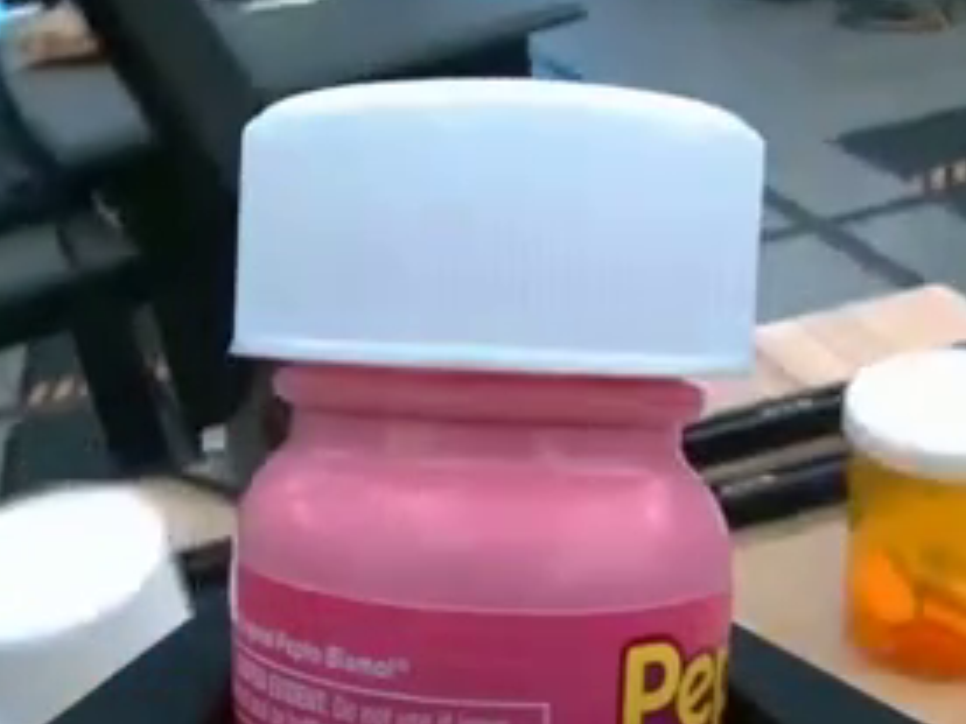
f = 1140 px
- Edge to edge, how wide is the white cap @ 498,225? Answer in centimeters. Answer in JSON.
- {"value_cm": 1.9}
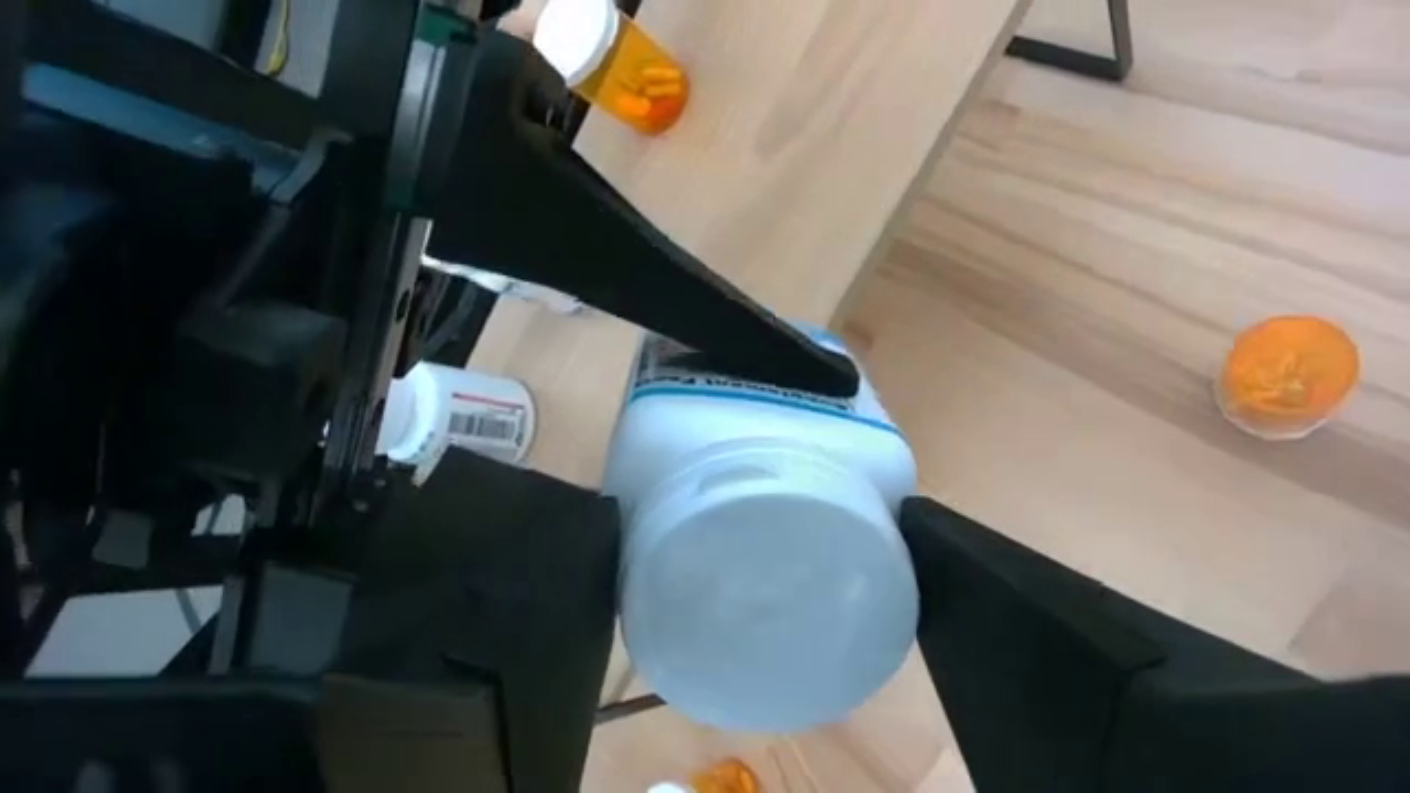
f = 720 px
- Edge to edge, how wide is the white bottle @ 761,472? Answer in centimeters. Answer in JSON.
- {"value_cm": 3.4}
